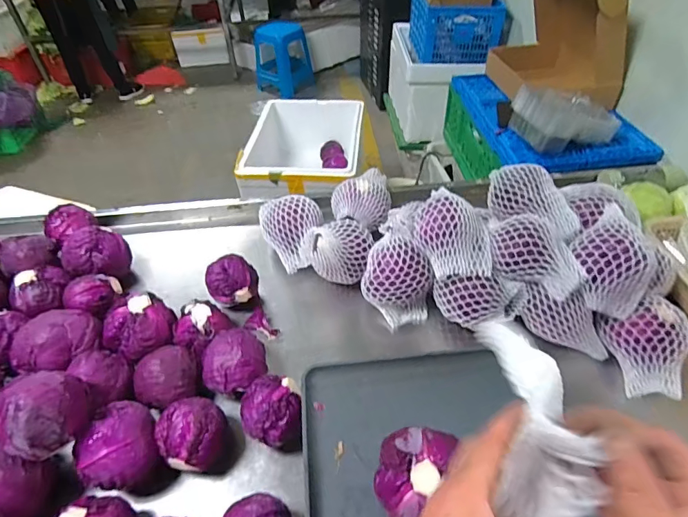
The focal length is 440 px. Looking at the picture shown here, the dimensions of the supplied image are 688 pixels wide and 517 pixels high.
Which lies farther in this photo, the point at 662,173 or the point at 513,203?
the point at 662,173

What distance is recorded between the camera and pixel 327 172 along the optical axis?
5.159ft

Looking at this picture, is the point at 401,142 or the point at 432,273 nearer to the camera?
the point at 432,273

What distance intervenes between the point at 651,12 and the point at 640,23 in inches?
2.70

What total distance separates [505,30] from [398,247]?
1.599m

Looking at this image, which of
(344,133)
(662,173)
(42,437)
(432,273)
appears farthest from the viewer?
(344,133)

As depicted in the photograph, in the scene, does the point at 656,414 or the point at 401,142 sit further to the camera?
the point at 401,142

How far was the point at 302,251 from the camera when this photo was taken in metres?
0.885

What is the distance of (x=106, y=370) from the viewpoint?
0.678 metres

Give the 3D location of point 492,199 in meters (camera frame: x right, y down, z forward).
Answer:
(0.290, -0.116, 0.859)

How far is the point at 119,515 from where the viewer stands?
0.556 m

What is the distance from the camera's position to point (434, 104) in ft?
6.225

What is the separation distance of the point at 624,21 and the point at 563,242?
0.759 m

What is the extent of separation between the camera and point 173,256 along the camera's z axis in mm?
980

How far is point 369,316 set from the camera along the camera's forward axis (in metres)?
0.894

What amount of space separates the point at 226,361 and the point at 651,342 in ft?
2.177

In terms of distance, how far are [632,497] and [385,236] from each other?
623 millimetres

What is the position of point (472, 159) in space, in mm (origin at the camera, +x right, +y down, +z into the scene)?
(420, -325, 1436)

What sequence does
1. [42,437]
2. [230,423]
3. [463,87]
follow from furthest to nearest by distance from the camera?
[463,87], [230,423], [42,437]

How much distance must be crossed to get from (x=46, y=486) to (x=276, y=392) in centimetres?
34.6

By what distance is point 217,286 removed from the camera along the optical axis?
81.4 cm

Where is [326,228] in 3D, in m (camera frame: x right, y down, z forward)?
(-0.034, -0.058, 0.848)

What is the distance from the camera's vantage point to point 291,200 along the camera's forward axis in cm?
90.8
